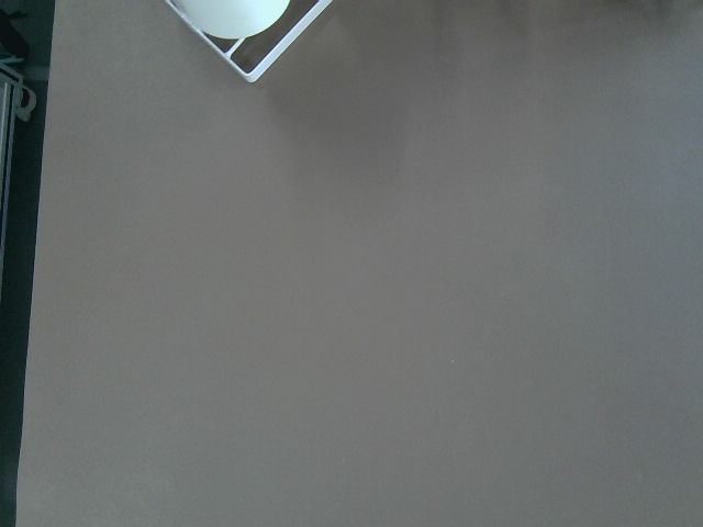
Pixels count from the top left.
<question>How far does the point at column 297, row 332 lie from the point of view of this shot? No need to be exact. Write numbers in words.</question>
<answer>forty centimetres</answer>
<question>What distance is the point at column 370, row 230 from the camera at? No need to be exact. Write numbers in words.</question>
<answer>forty centimetres</answer>
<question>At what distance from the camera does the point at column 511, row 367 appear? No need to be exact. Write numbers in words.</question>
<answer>forty centimetres</answer>
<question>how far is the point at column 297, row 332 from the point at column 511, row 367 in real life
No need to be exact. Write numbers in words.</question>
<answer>seventeen centimetres</answer>
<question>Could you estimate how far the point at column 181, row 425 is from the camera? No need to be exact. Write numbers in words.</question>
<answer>forty centimetres</answer>
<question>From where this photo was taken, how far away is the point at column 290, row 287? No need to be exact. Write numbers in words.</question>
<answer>forty centimetres</answer>
